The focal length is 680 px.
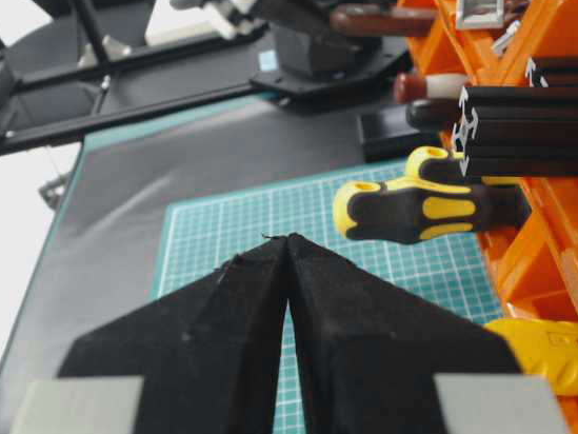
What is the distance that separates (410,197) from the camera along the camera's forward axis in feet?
0.98

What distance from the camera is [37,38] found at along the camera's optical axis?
5.546ft

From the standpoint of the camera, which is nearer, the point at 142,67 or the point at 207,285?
the point at 207,285

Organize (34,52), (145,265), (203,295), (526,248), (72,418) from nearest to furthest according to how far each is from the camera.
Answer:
(72,418) → (203,295) → (526,248) → (145,265) → (34,52)

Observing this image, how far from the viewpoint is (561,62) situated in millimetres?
206

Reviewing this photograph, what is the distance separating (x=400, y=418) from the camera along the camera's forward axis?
66 mm

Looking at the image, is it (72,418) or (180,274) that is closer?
(72,418)

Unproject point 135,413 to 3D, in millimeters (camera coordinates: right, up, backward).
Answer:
(-15, -19, -65)

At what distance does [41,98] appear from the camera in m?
0.91

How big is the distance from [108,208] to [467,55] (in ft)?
1.50

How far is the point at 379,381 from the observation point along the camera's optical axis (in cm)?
7.0

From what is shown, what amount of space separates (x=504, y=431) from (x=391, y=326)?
0.02 m

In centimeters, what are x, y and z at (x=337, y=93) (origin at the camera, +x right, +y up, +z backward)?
(5.0, 12.7, -70.9)

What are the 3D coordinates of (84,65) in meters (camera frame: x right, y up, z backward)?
(-0.267, 0.198, -0.895)

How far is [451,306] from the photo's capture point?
1.588ft

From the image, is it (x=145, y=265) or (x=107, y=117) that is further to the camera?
(x=107, y=117)

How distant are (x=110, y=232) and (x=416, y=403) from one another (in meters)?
0.59

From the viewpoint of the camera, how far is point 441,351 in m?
0.07

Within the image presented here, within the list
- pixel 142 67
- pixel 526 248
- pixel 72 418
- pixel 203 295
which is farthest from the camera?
pixel 142 67

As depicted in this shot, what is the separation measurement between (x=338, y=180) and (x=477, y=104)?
0.42 m

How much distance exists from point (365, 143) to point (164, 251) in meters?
0.20

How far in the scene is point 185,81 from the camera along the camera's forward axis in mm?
817

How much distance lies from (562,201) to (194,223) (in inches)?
17.71
